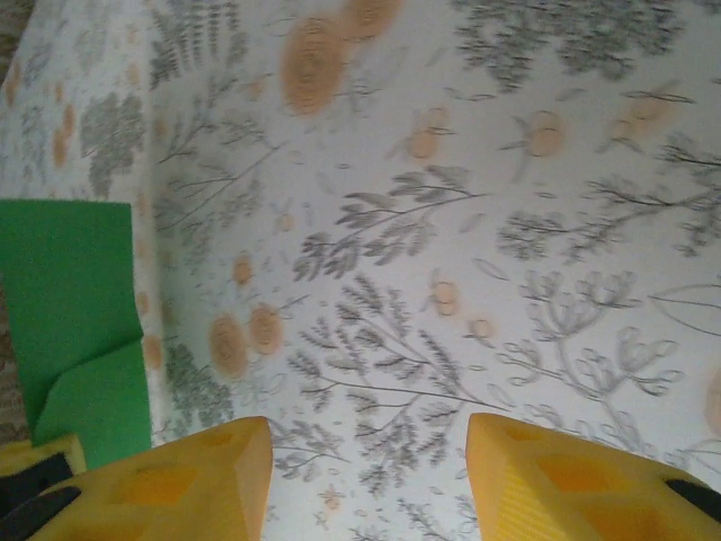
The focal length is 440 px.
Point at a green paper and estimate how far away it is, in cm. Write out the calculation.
Pixel: (98, 399)
Endpoints: (34, 433), (147, 394)
Size in the image = √((147 - 34)² + (433 - 394)²) = 120 px
Real size ≈ 7.4 cm
Distance = focal length × real size / size in the image = 440 × 7.4 / 120 = 27.1 cm
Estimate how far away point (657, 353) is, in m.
0.13
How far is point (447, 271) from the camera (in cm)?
17.5
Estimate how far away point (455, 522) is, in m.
0.18
